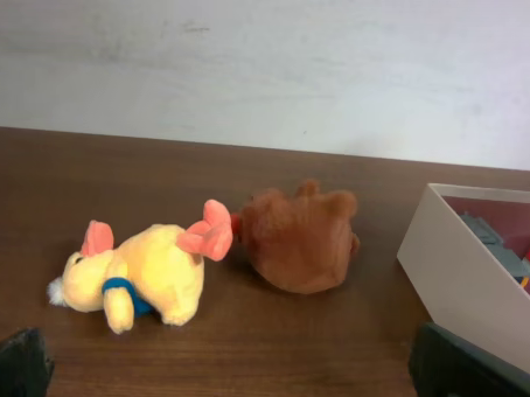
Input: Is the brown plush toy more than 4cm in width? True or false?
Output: true
